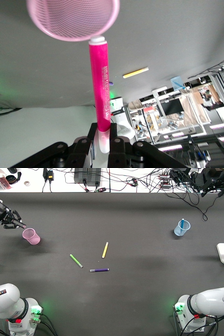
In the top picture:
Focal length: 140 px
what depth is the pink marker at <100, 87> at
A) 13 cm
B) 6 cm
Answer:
A)
